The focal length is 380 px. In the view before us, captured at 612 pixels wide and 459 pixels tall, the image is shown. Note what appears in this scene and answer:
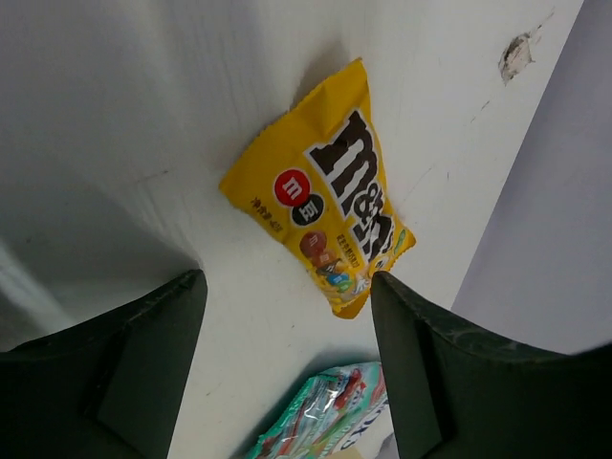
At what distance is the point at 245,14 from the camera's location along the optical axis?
0.103m

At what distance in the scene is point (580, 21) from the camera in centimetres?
21.6

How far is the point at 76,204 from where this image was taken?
106 millimetres

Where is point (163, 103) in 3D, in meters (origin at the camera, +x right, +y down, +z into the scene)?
(-0.038, -0.036, 0.103)

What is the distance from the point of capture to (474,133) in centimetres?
22.1

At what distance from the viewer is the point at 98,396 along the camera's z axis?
0.072m

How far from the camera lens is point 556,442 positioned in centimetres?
4.4

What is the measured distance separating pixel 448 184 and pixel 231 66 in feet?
0.572

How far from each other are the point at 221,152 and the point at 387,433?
2.419 ft

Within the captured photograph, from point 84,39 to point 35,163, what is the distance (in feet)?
0.107

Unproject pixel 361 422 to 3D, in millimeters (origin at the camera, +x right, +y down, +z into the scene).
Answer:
(62, 185, 365)

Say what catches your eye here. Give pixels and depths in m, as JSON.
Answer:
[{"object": "yellow bar", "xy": [320, 215], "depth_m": 0.141}, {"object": "teal packet", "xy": [325, 412], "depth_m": 0.289}]

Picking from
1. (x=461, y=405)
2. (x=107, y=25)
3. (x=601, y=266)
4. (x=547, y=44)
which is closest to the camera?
(x=461, y=405)

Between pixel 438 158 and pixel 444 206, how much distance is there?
0.172 ft

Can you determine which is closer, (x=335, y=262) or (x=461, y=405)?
(x=461, y=405)

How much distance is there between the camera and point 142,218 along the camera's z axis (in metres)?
0.121

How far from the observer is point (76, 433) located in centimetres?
6.8

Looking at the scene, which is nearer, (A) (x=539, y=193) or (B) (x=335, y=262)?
(B) (x=335, y=262)
